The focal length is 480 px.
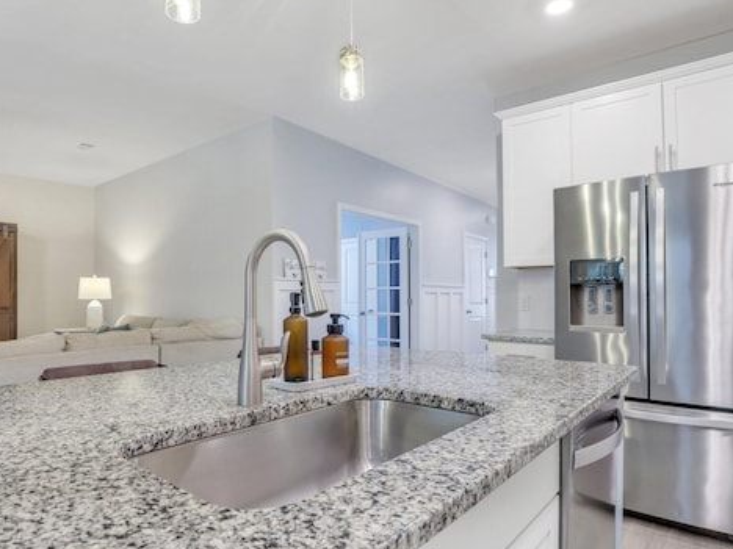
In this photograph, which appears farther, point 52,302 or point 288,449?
point 52,302

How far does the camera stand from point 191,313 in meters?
4.64

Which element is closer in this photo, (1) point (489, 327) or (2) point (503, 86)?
(2) point (503, 86)

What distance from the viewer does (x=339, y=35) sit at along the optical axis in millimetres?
2826

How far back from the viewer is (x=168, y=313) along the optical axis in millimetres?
4893

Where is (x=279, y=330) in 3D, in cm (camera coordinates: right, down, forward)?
(-74, 48, 397)

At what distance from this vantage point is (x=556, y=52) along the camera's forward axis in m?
3.13

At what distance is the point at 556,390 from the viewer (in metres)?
1.20

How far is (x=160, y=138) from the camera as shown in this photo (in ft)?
14.7

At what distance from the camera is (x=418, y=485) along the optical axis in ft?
1.95

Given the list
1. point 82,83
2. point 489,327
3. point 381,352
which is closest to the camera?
point 381,352

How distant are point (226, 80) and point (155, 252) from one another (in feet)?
8.32

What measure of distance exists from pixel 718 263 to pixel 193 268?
13.3ft

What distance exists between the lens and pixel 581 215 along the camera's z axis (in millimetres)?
2695

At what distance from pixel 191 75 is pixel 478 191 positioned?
4.63m

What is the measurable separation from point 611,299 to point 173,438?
2473mm

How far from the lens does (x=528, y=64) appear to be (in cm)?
328

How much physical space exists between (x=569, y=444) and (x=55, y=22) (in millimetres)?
3181

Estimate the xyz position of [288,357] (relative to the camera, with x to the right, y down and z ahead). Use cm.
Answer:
(-19, 20, 116)

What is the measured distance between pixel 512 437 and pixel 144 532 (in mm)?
586

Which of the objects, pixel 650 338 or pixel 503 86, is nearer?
pixel 650 338

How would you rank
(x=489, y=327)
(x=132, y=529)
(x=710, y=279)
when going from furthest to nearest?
(x=489, y=327)
(x=710, y=279)
(x=132, y=529)

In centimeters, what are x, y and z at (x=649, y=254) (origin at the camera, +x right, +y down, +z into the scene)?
(134, -9, 248)
